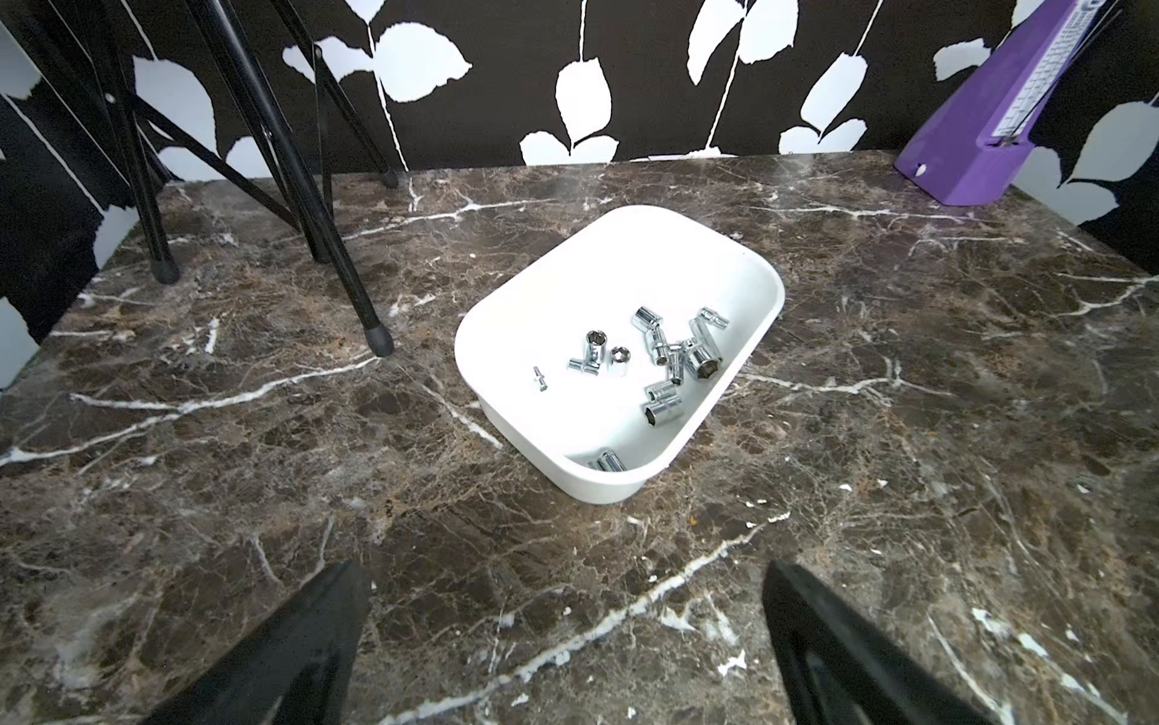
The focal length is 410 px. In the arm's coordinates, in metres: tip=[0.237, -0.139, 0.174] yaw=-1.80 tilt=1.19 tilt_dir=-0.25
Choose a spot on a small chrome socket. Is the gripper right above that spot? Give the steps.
Small chrome socket: at (718, 321)
Going straight down, the gripper lands at: (552, 666)
Error right in the image: about 0.143 m
Error up in the image: about 0.235 m
Image right, in the arm's axes = (cos(yaw), sin(yaw)) = (cos(-1.80), sin(-1.80)) = (-0.227, -0.974)
Image up, in the arm's axes = (-sin(yaw), cos(yaw)) = (0.974, -0.227)
Move = error right * image right + error up * image up = 0.143 * (-0.227, -0.974) + 0.235 * (0.974, -0.227) = (0.196, -0.193) m
Target = tip + move = (0.237, -0.139) + (0.196, -0.193) = (0.433, -0.332) m
Length of the move = sqrt(0.196^2 + (-0.193)^2) = 0.275 m
Lined up (within 0.02 m)? 0.275 >= 0.02, so no
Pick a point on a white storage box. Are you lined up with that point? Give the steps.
White storage box: at (646, 258)
Going straight down, the gripper lands at: (552, 666)
Error right in the image: about 0.083 m
Error up in the image: about 0.299 m
Image right, in the arm's axes = (cos(yaw), sin(yaw)) = (cos(-1.80), sin(-1.80)) = (-0.227, -0.974)
Image up, in the arm's axes = (-sin(yaw), cos(yaw)) = (0.974, -0.227)
Move = error right * image right + error up * image up = 0.083 * (-0.227, -0.974) + 0.299 * (0.974, -0.227) = (0.272, -0.149) m
Target = tip + move = (0.237, -0.139) + (0.272, -0.149) = (0.509, -0.288) m
Length of the move = sqrt(0.272^2 + (-0.149)^2) = 0.310 m
Lined up (within 0.02 m)? 0.310 >= 0.02, so no
